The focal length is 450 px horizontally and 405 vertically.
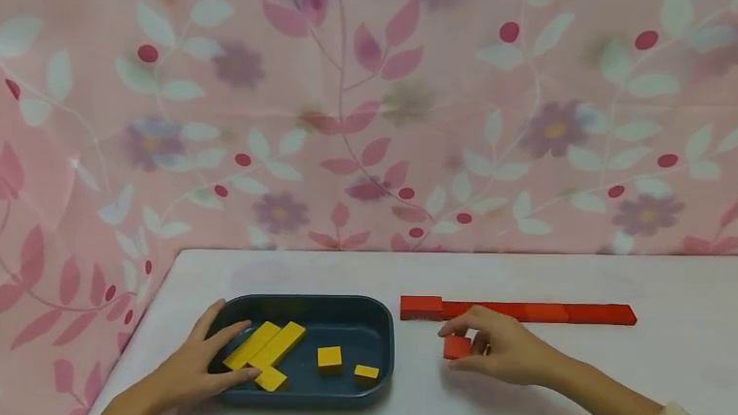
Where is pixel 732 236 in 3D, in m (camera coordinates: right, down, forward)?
(0.583, 0.053, 0.755)

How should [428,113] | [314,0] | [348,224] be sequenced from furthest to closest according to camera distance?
1. [348,224]
2. [428,113]
3. [314,0]

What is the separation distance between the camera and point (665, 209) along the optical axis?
28.04 inches

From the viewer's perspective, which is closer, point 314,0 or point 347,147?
point 314,0

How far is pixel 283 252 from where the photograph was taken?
0.80 meters

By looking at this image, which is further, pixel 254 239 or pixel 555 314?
pixel 254 239

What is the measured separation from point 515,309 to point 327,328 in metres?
0.28

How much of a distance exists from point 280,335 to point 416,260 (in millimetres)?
273

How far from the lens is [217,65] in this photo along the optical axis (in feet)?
1.94

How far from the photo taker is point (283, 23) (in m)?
0.55

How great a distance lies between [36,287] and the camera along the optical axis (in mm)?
420

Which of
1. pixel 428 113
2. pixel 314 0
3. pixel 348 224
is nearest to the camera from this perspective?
pixel 314 0

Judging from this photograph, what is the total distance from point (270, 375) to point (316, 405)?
0.07 m

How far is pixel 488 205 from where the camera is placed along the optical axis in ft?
2.37

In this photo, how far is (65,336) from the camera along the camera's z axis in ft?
1.57

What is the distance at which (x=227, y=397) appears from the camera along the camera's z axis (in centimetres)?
55.8

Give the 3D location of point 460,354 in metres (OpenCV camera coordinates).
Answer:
(0.110, 0.196, 0.540)

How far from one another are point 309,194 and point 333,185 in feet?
0.15

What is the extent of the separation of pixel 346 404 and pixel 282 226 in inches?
13.43

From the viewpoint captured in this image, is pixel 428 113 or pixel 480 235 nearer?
pixel 428 113

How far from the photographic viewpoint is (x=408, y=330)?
63.8 centimetres

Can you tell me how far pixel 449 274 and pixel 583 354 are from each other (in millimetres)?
226

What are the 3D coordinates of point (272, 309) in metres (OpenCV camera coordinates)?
(-0.144, 0.168, 0.658)
